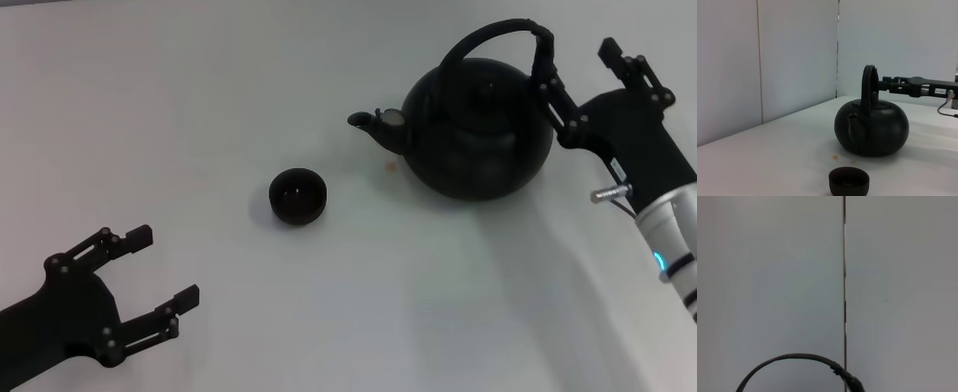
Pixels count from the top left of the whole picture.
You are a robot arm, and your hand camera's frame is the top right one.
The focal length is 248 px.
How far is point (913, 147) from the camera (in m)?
0.483
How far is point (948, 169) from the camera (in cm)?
39.6
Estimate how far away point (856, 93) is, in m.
0.926
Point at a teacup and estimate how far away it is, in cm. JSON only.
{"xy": [848, 181], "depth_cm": 33.0}
